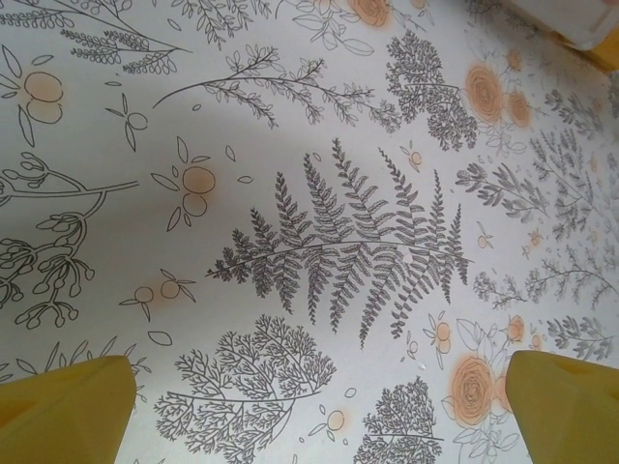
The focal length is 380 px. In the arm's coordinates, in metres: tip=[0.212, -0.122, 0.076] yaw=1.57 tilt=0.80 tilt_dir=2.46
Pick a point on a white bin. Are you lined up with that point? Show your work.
White bin: at (580, 24)
Going straight down, the gripper lands at: (228, 341)
Offset right in the picture: about 0.247 m
Offset up in the picture: about 0.205 m
Picture right, in the arm's axes = (cos(yaw), sin(yaw)) = (cos(1.57), sin(1.57)) = (0.001, 1.000)
Picture up, in the arm's axes = (-sin(yaw), cos(yaw)) = (-1.000, 0.001)
Move = offset right * picture right + offset up * picture up = 0.247 * (0.001, 1.000) + 0.205 * (-1.000, 0.001) = (-0.205, 0.247) m
Goal = tip + move = (0.212, -0.122) + (-0.205, 0.247) = (0.007, 0.125) m
Length of the move = sqrt((-0.205)^2 + 0.247^2) = 0.321 m
Lined up (within 0.02 m)? 0.321 >= 0.02, so no
